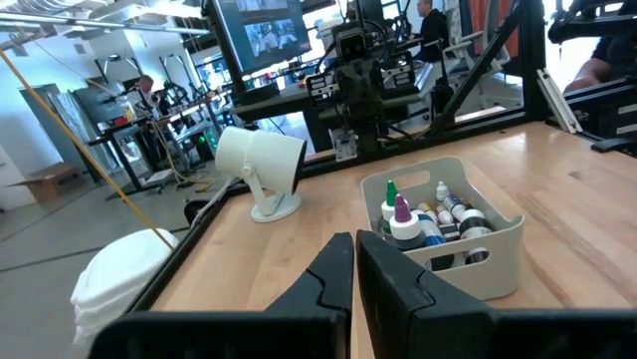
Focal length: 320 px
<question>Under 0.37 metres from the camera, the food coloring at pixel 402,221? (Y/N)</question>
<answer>Y</answer>
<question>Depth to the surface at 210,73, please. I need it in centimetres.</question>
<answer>450.9 centimetres</answer>
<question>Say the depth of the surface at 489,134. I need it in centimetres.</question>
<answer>68.6 centimetres</answer>
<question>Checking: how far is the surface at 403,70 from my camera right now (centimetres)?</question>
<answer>54.3 centimetres</answer>
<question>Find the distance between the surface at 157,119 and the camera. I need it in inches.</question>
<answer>144.2 inches</answer>
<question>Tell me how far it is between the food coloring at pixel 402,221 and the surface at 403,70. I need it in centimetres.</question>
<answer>34.1 centimetres</answer>
